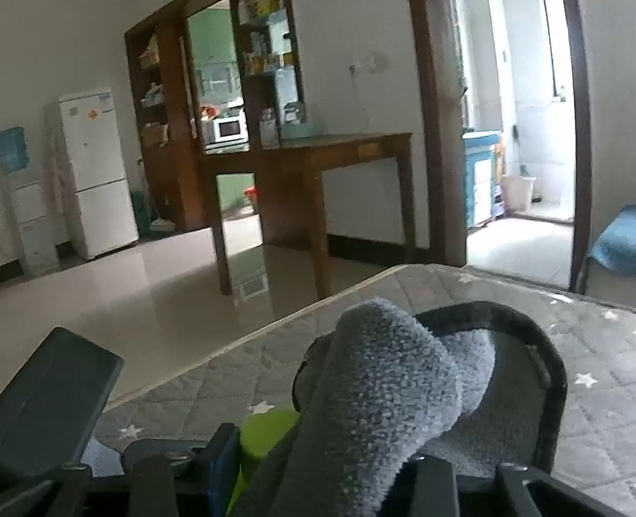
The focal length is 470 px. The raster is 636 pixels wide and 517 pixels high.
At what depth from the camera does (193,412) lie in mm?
436

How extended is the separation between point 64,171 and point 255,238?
188.1 centimetres

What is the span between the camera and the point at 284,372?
495 mm

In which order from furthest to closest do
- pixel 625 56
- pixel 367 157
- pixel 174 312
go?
pixel 174 312, pixel 367 157, pixel 625 56

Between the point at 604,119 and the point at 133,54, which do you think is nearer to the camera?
the point at 604,119

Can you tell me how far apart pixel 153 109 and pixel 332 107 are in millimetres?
2208

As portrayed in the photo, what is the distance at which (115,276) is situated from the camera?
356.5 centimetres

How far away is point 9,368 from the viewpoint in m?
2.187

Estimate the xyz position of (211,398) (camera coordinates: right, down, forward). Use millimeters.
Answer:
(-108, 140, 456)

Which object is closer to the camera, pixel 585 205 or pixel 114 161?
pixel 585 205

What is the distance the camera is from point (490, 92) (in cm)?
418.8

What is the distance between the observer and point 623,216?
1.505m

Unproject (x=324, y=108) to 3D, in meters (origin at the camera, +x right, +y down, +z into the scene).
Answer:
(0.047, -0.975, 2.963)

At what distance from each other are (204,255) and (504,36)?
3.573 meters

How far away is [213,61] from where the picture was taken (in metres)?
4.141

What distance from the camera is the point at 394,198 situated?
9.028 feet

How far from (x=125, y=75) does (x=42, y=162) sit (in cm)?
116.7

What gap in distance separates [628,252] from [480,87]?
11.562 feet

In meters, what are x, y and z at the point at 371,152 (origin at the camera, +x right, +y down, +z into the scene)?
(0.273, -0.543, 2.357)

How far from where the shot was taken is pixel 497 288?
2.141ft

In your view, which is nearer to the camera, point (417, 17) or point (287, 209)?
point (417, 17)

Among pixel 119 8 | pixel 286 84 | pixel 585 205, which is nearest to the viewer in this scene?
pixel 585 205

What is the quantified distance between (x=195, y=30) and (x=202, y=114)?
847 millimetres
